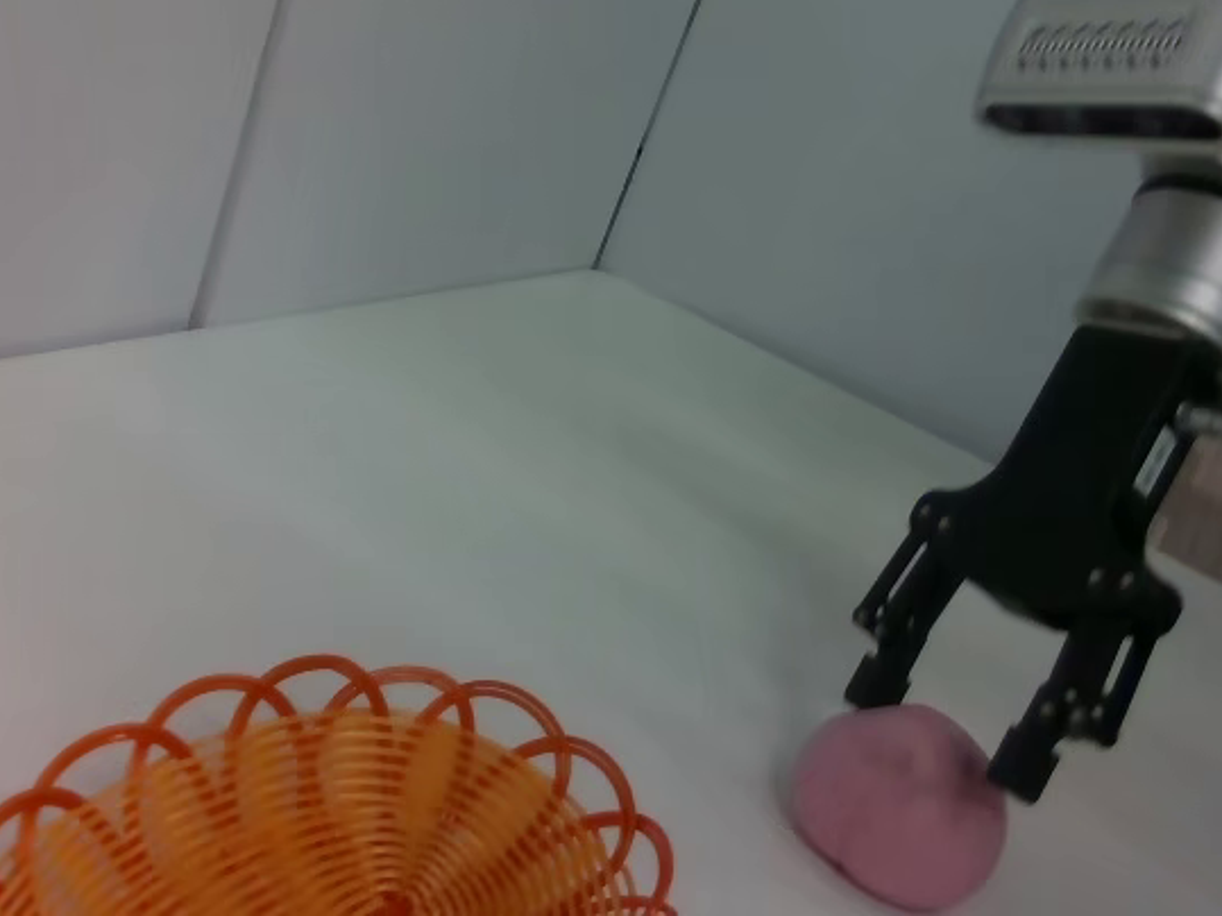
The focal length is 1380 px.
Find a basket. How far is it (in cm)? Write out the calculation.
Pixel: (361, 803)
Edges: (35, 785), (629, 785)
Apparent span = 629 - 35 = 594 px
Real span ≈ 14.2 cm
Distance = focal length * real span / apparent span = 1380 * 14.2 / 594 = 33.0 cm
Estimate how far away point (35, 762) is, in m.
0.35
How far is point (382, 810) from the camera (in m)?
0.35
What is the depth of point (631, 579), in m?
0.55
